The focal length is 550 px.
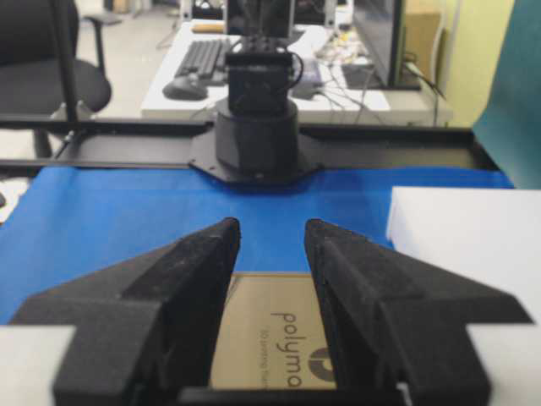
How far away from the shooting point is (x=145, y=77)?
2.877m

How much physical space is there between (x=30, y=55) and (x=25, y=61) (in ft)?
0.079

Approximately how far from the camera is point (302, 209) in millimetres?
512

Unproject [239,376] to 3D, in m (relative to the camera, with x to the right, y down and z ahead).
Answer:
(-0.016, 0.097, 0.320)

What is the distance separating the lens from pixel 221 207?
0.509 meters

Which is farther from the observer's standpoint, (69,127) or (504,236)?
(69,127)

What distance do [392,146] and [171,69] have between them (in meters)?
0.572

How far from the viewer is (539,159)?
21.08 inches

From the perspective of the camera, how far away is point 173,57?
1152 millimetres

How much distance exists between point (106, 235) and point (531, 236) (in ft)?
1.103

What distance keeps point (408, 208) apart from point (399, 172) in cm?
15.9

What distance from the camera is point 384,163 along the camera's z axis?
0.617 meters

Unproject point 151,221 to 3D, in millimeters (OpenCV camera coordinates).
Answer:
(-102, 9, 485)

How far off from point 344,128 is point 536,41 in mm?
227

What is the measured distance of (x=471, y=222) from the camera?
0.424m

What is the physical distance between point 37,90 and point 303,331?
1.417 m

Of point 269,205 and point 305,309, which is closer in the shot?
point 305,309

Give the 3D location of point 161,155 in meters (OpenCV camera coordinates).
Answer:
(-0.118, -0.062, 0.616)

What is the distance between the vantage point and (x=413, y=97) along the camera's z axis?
99.2 cm

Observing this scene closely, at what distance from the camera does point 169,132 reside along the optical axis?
671 millimetres
